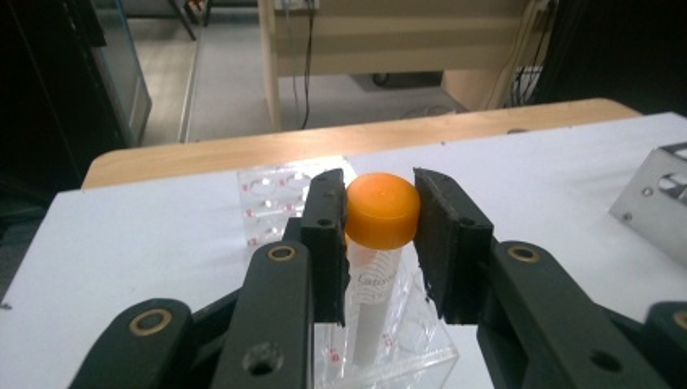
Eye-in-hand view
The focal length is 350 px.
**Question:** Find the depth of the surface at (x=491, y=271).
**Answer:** 71 mm

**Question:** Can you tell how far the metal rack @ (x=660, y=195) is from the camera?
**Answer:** 295 mm

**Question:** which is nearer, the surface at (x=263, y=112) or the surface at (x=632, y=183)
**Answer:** the surface at (x=632, y=183)

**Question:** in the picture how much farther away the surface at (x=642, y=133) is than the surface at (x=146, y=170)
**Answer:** 87 mm

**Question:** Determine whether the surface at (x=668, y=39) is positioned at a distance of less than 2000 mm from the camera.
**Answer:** yes

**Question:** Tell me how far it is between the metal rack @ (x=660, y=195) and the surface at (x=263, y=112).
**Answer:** 1845 mm

